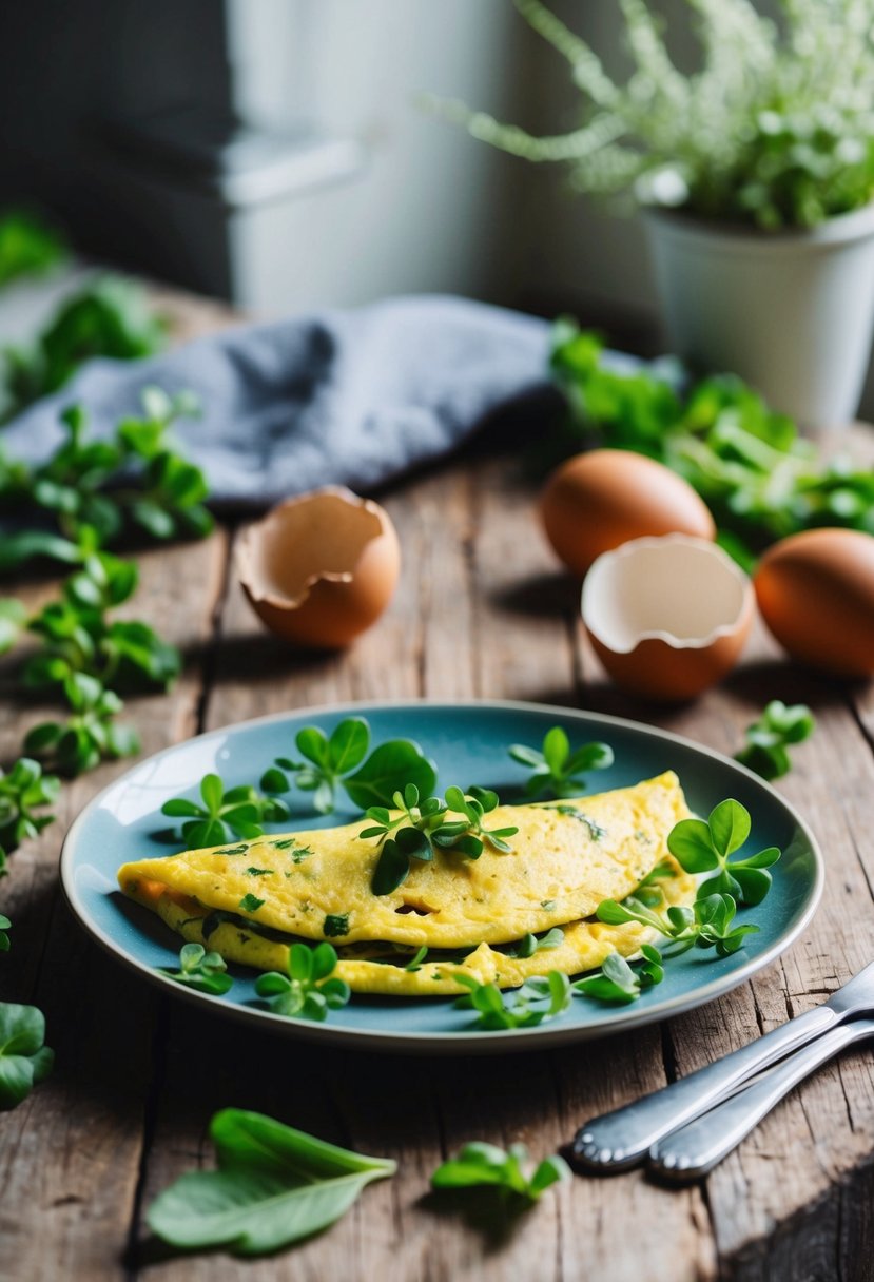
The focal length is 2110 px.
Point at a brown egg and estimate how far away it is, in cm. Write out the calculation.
Position in the image: (617, 505)
Opposite edges: (541, 510), (700, 499)
Apparent span = √((700 - 541)² + (510 - 499)²) = 159 px
Actual span ≈ 5.9 cm
Distance from the camera = focal length × actual span / apparent span = 2110 × 5.9 / 159 = 78.3 cm
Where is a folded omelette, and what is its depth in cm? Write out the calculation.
Position in the image: (431, 895)
Opposite edges: (129, 895), (682, 874)
Apparent span = √((682 - 129)² + (895 - 874)²) = 553 px
Actual span ≈ 15.0 cm
Distance from the camera = focal length × actual span / apparent span = 2110 × 15.0 / 553 = 57.2 cm
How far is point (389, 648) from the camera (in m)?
0.766
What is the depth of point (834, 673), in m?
0.741
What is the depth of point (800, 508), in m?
0.818
